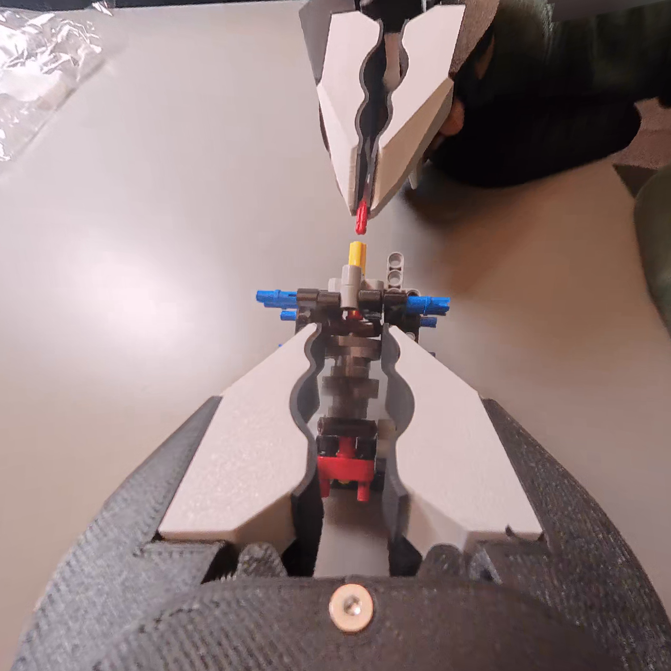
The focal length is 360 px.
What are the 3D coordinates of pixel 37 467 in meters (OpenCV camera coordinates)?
(-0.149, 0.067, 0.184)

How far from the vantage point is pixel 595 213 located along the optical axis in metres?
0.26

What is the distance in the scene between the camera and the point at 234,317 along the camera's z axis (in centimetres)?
22.9

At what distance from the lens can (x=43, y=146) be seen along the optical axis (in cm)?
33.6

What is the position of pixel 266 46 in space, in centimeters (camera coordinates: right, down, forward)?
(-7.5, -31.1, 42.1)

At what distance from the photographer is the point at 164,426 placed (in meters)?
0.19

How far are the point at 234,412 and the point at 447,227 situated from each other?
0.735 ft

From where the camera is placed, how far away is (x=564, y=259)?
0.787 feet

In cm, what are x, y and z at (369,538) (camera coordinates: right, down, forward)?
(1.6, 9.3, 15.7)

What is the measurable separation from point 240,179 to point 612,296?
280mm

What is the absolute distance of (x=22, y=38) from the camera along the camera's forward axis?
0.38m

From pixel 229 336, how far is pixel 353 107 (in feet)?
0.45

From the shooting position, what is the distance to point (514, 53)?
0.866 ft

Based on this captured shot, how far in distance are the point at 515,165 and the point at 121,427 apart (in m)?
0.32

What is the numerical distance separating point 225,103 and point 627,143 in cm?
35.4

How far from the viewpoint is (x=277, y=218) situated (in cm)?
27.5

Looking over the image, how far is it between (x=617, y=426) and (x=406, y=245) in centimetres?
16.6

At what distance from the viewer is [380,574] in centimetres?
14.9
